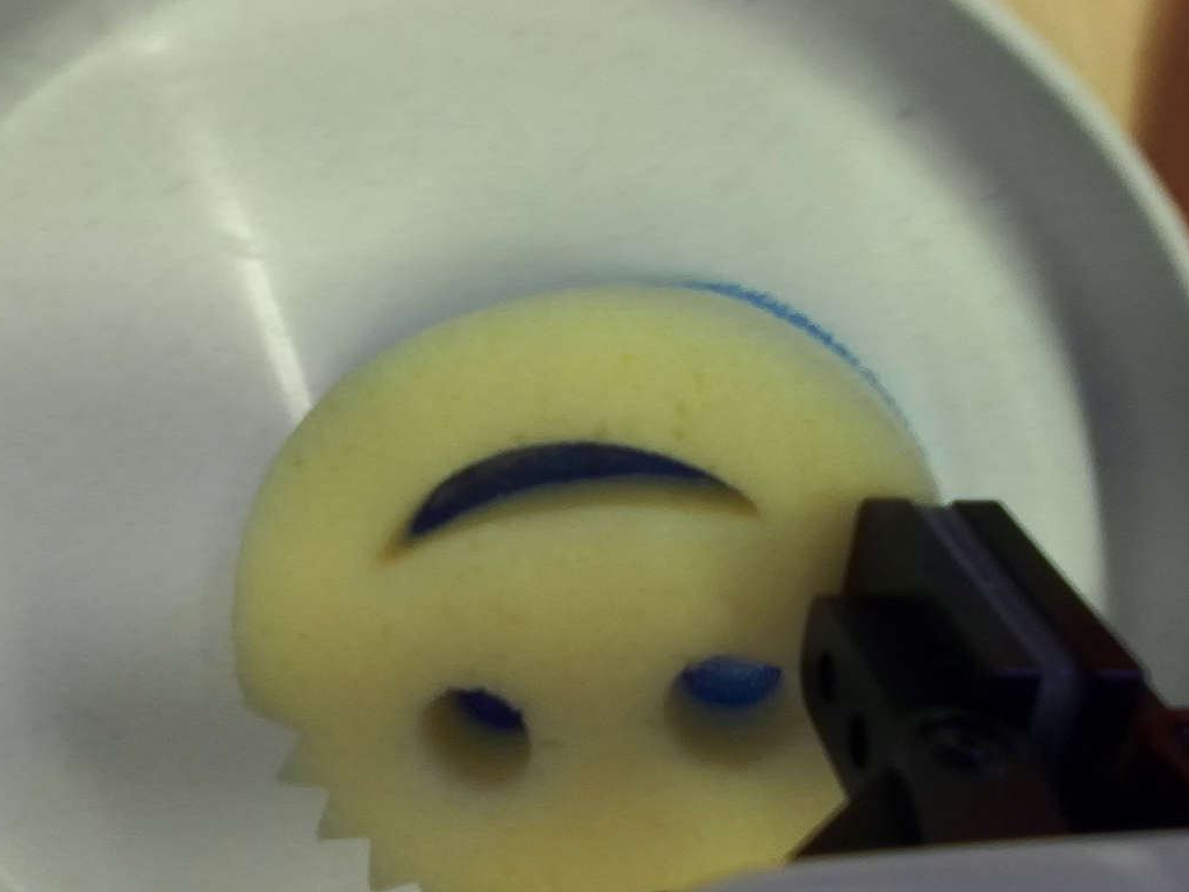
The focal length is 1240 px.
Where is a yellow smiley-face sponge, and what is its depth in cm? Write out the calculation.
Position in the image: (526, 573)
Endpoints: (255, 710), (932, 486)
Size in pixels = √((932 − 255)² + (710 − 486)²) = 713 px
Physical size ≈ 9.4 cm
Distance from the camera = focal length × physical size / size in pixels = 1240 × 9.4 / 713 = 16.3 cm
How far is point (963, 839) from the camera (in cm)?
10.0
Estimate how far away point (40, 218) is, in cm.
19.8
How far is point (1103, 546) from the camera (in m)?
0.20
